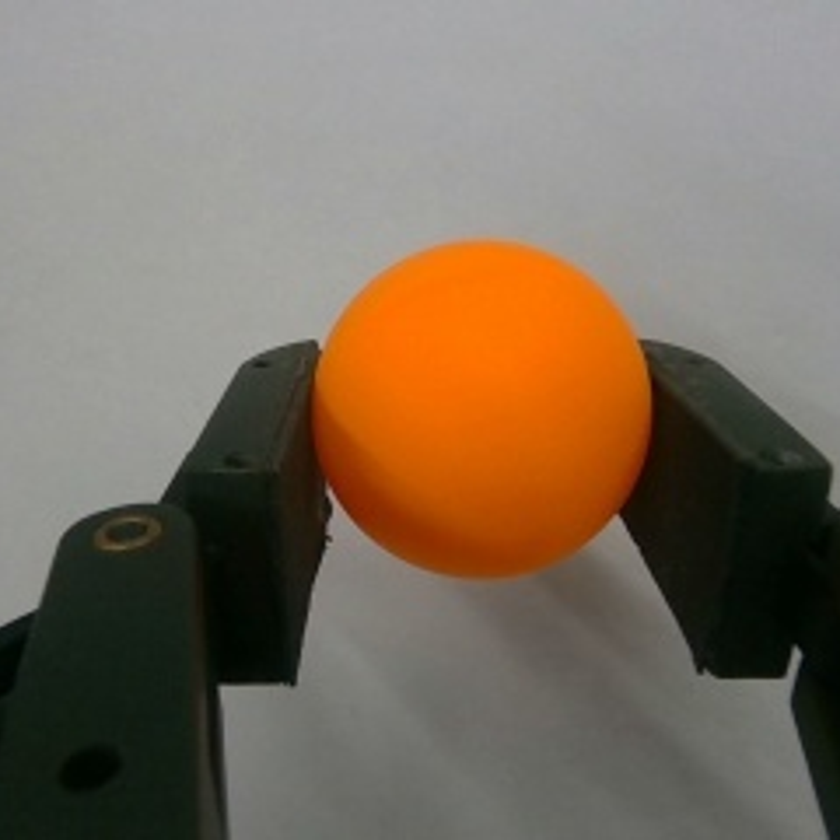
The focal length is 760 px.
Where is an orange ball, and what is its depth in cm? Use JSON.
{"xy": [477, 393], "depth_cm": 8.2}
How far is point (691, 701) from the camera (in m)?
0.118
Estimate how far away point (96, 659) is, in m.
0.057
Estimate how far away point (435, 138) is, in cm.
17.8
